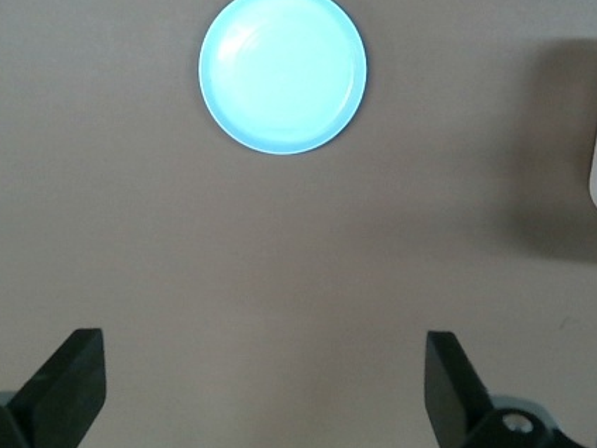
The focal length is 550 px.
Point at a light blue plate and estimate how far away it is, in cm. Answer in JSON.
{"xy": [283, 57], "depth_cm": 61.4}
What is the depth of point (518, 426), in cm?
10.3
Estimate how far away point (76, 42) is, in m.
0.624
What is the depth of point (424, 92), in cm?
62.4
